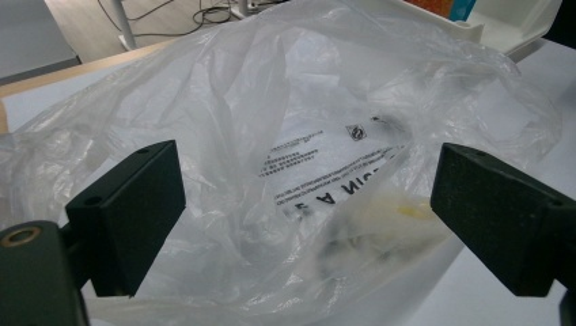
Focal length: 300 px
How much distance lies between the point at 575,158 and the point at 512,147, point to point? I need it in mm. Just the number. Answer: 70
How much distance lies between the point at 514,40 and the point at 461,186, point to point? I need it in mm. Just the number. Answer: 556
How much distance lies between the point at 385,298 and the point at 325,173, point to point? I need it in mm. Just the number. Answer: 115
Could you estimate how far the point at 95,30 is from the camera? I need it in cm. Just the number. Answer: 179
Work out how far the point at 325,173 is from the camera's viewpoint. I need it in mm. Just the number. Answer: 275
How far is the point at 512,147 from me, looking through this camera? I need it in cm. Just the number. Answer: 31
